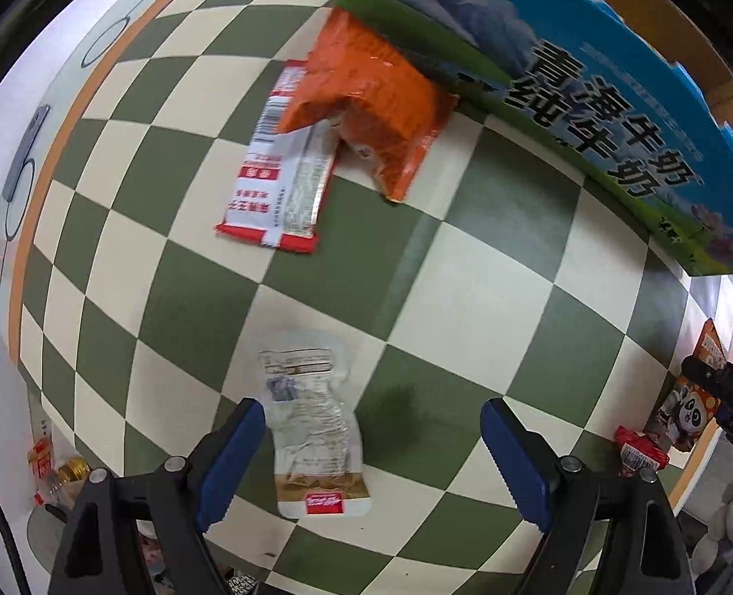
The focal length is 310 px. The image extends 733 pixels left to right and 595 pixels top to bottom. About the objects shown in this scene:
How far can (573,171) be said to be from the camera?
6.61 inches

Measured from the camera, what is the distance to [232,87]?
0.565ft

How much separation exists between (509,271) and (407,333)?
72 millimetres

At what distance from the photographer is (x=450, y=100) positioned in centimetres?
16.3

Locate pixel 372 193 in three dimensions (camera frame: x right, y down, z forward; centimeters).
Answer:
(0.3, -6.0, 17.0)

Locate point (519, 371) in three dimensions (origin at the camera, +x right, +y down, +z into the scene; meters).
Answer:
(0.095, 0.045, 0.169)

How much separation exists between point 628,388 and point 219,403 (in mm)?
303

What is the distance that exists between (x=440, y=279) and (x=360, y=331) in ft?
0.18

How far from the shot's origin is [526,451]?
0.236ft

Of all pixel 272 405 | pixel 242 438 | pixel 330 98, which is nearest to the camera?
pixel 242 438

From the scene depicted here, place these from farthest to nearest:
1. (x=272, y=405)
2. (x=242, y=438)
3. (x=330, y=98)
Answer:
(x=272, y=405)
(x=330, y=98)
(x=242, y=438)

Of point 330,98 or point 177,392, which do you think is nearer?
point 330,98

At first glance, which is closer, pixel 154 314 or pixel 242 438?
pixel 242 438

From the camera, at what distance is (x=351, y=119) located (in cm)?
13.6

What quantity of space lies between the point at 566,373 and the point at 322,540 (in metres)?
0.21

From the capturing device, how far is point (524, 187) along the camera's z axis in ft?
0.55

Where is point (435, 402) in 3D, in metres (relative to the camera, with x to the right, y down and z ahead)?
(0.041, 0.062, 0.170)

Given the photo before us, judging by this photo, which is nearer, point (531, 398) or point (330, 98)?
point (330, 98)

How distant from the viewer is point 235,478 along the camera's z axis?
0.08 metres

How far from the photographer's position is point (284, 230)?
0.17 m

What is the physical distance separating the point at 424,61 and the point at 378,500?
0.28 meters

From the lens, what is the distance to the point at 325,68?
11.4cm

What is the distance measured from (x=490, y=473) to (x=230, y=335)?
0.19m
